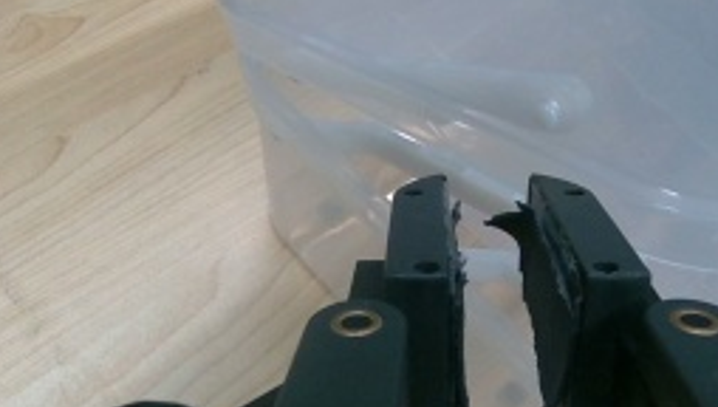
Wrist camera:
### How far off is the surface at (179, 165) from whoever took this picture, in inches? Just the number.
12.0

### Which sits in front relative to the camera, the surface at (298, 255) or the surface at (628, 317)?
surface at (628, 317)

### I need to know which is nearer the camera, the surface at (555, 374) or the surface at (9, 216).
surface at (555, 374)

